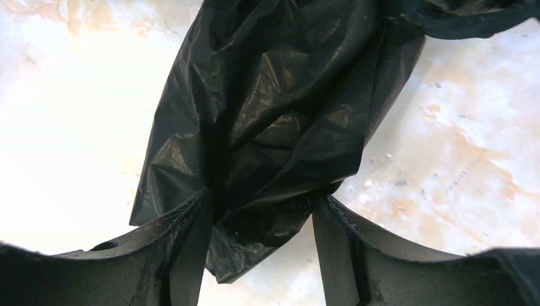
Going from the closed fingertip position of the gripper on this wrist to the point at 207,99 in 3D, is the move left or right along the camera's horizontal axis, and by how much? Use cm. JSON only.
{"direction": "left", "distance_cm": 2.2}

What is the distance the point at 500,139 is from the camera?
0.496 feet

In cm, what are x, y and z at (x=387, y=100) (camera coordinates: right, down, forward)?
(5.1, -2.4, 11.9)

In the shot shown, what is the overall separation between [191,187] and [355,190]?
3.69 inches

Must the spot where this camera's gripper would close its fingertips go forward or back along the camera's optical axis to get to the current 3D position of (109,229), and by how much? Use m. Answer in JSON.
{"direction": "forward", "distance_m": 0.030}

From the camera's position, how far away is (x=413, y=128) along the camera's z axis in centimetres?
15.5

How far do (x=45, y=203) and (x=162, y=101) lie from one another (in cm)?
12.8

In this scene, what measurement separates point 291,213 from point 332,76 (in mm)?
65

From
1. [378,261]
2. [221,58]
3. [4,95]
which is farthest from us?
[4,95]

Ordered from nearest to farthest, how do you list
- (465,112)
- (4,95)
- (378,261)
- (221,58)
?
(378,261), (221,58), (465,112), (4,95)

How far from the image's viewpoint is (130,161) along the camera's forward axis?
0.172 metres

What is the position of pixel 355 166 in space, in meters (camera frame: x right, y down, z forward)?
(0.036, 0.005, 0.116)

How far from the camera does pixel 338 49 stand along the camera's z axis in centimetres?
10.8

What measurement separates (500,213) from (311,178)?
0.403ft

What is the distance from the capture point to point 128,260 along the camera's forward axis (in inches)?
2.26

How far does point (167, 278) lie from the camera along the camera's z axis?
3.10 inches

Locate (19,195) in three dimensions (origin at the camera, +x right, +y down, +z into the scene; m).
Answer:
(-0.168, 0.027, 0.182)

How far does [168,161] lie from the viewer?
0.123 m

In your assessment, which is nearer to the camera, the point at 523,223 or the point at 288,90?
the point at 288,90

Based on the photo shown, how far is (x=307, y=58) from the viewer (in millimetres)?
111

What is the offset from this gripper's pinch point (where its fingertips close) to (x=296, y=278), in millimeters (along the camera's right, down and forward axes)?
(20, 57, 22)

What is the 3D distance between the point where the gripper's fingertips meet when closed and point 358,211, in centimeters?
5.9

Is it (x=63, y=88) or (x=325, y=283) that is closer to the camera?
(x=325, y=283)

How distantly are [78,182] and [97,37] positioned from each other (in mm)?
92

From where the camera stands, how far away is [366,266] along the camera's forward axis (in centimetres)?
6.8

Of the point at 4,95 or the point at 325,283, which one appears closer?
the point at 325,283

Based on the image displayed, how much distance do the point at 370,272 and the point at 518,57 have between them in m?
0.157
